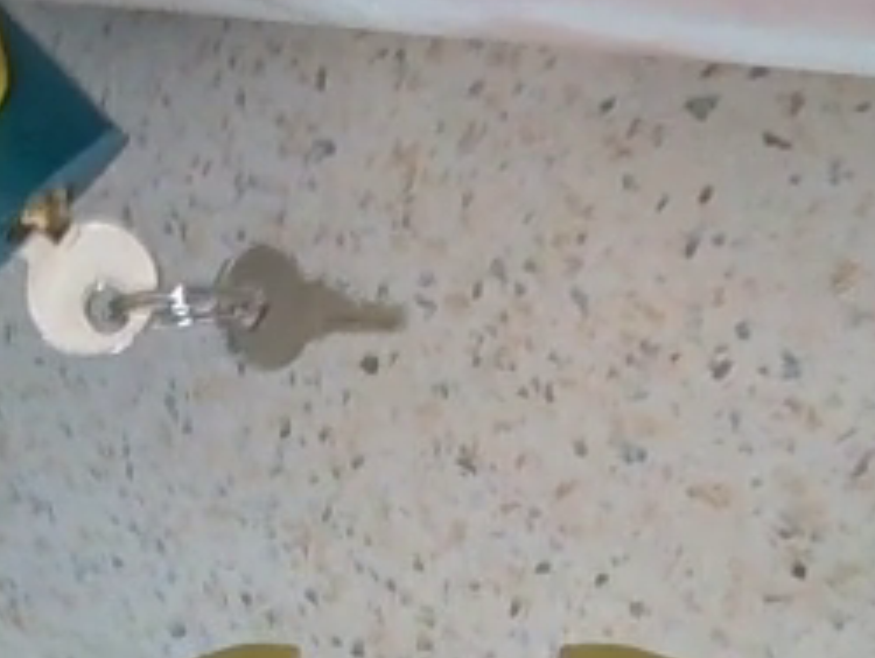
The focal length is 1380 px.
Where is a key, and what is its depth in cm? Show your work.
Pixel: (299, 313)
Endpoints: (280, 368), (319, 286)
Size in pixels = √((319 - 280)² + (368 - 286)²) = 91 px
Real size ≈ 1.6 cm
Distance from the camera = focal length × real size / size in pixels = 1380 × 1.6 / 91 = 24.3 cm
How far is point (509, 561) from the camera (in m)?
0.20
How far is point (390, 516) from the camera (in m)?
0.22
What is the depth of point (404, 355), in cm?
21.7
